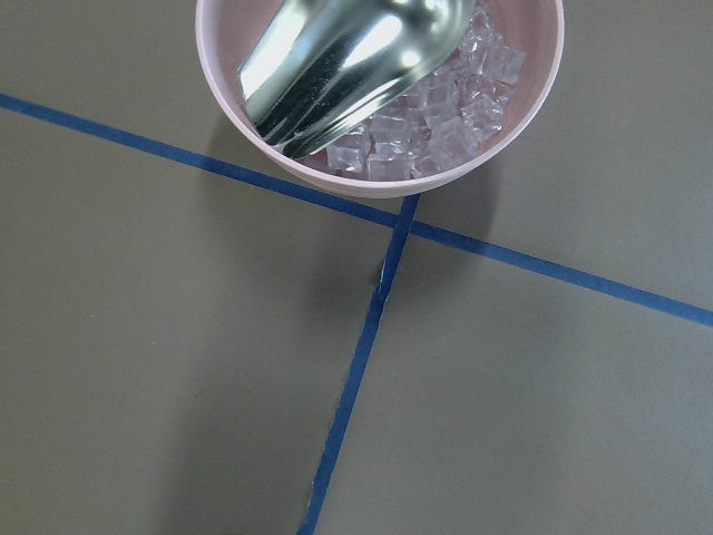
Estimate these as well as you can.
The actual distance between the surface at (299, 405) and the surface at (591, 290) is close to 0.210 m.
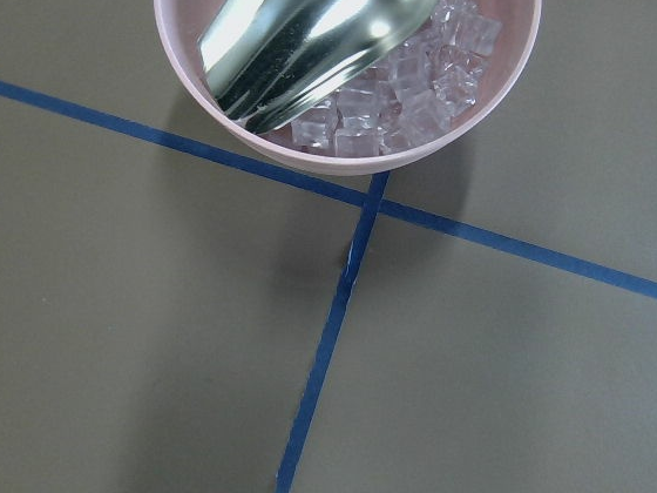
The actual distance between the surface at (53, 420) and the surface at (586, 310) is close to 0.339 m.
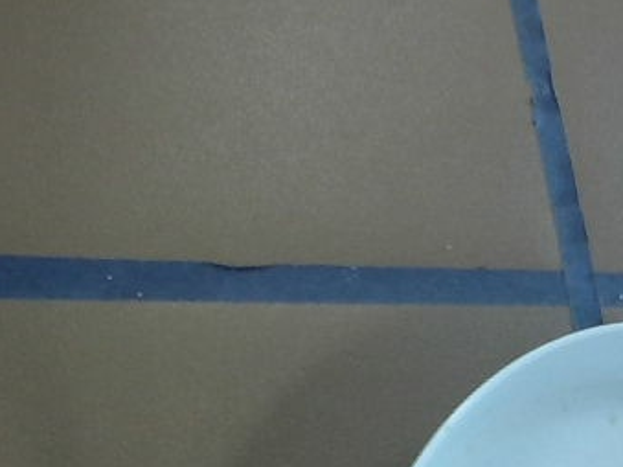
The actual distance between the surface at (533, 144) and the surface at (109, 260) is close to 0.124 m.
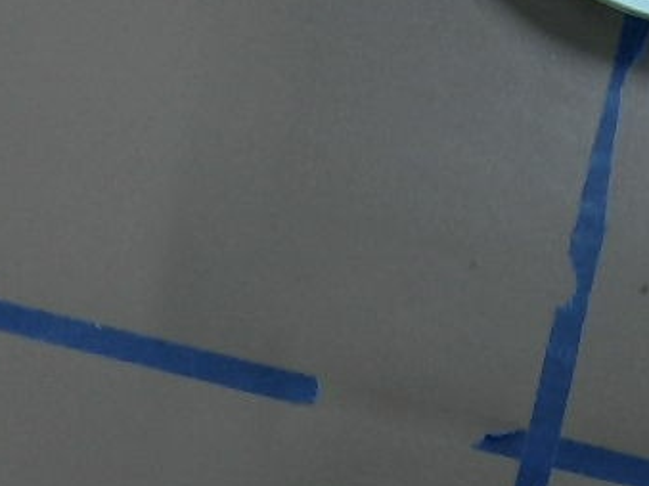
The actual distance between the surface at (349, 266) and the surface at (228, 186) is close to 0.048 m.
